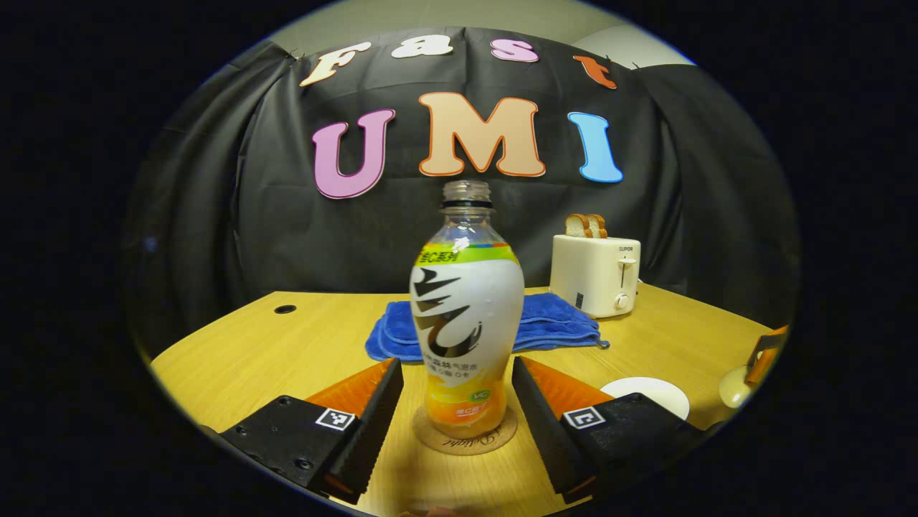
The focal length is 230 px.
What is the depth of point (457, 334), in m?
0.101
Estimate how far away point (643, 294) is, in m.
0.443
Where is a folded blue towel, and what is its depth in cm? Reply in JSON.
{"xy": [554, 324], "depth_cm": 29.2}
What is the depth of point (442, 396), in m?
0.119
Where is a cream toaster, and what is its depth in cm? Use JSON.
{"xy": [594, 274], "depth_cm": 33.6}
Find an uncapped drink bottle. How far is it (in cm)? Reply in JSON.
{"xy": [467, 301], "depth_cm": 9.7}
